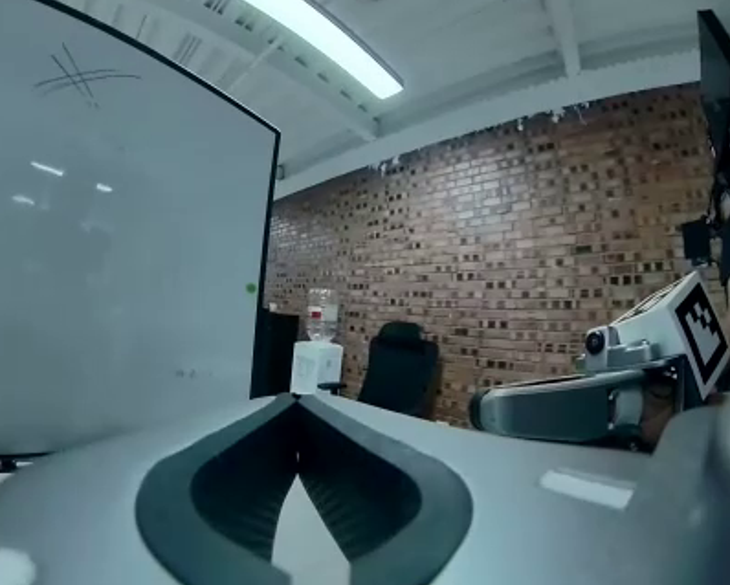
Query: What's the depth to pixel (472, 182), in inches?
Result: 75.1 inches
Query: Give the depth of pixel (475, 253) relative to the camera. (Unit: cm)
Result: 188.5 centimeters
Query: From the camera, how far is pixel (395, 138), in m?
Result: 2.297 meters
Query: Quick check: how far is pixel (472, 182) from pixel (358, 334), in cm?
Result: 149.2 centimeters
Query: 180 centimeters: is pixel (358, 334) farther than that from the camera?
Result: yes
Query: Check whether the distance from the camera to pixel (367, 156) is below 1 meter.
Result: no
